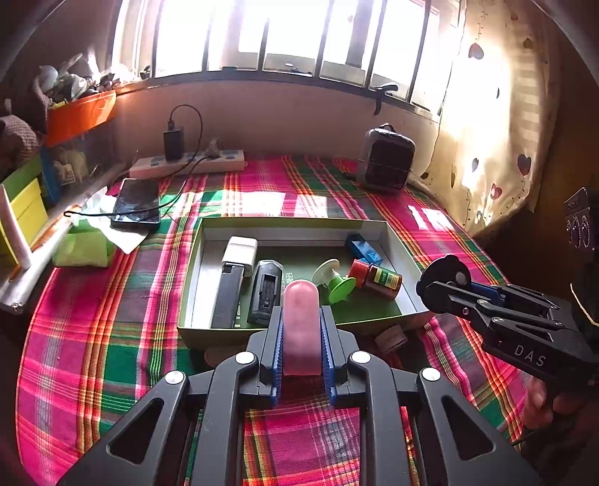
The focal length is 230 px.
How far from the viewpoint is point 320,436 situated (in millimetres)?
133

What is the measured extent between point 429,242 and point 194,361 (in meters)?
0.382

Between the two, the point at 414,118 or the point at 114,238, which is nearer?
the point at 114,238

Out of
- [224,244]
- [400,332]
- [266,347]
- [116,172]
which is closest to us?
[266,347]

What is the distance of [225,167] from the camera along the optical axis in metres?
0.432

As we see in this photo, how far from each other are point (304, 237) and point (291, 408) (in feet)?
0.646

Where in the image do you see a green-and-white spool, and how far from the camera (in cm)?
(333, 282), 22.2 cm

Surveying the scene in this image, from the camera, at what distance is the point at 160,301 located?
0.647 feet

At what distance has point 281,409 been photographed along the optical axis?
0.146 m

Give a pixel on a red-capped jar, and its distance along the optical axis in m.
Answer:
(376, 277), 0.226 m

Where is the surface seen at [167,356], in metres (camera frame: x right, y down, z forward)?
(-0.113, 0.088, 0.160)

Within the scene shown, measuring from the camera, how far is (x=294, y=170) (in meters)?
0.487

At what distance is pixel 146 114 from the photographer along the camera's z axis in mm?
409

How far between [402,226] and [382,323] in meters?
0.244

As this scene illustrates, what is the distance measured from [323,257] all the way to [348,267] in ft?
0.107

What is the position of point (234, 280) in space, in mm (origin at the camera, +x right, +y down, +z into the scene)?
(-60, 24, 206)

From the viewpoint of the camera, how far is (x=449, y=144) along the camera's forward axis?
52.3cm

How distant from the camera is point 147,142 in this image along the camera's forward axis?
0.456 meters

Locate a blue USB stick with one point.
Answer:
[363, 249]

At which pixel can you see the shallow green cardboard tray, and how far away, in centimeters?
[225,337], 15.8 centimeters

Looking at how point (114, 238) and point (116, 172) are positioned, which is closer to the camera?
point (114, 238)

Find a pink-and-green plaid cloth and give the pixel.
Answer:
(94,337)
